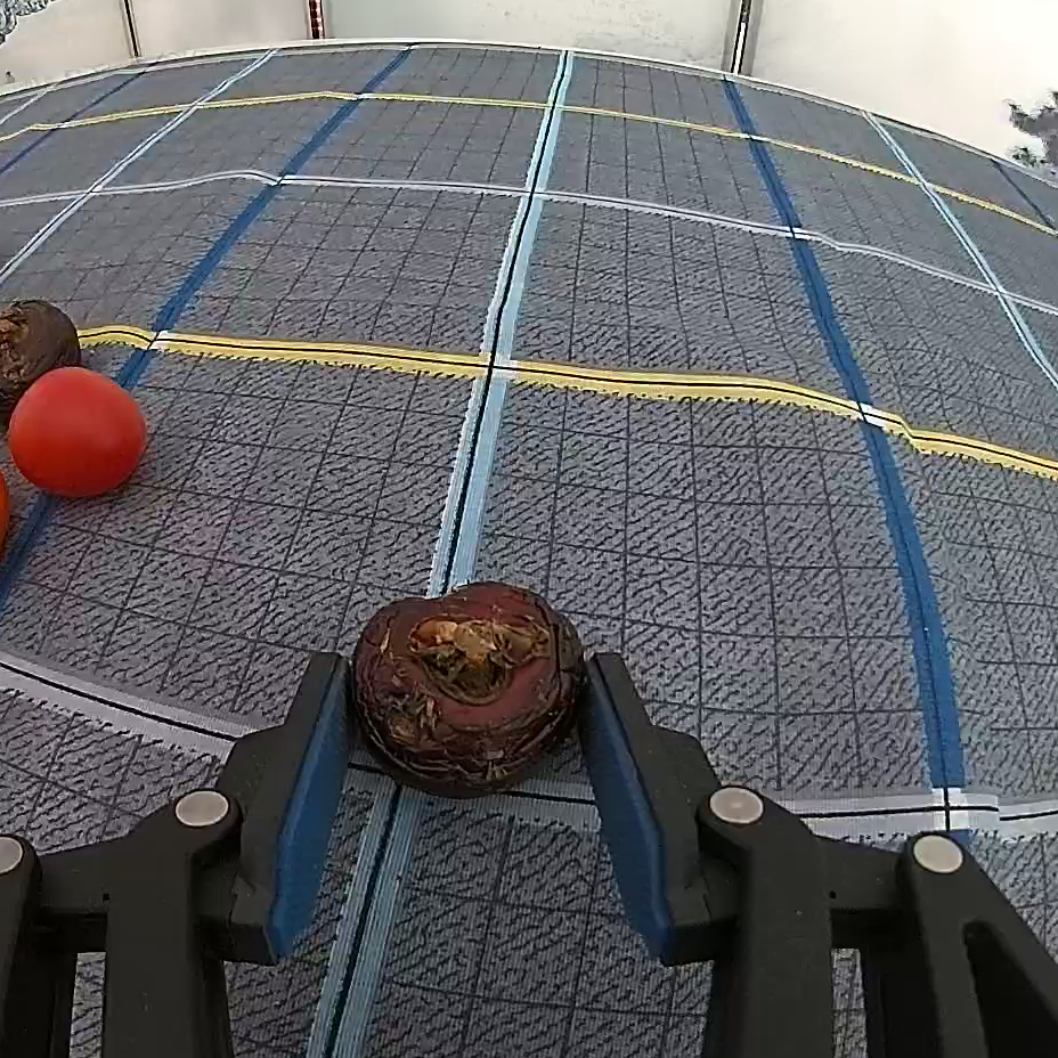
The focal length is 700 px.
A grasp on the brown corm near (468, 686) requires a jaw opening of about 0.038 metres.
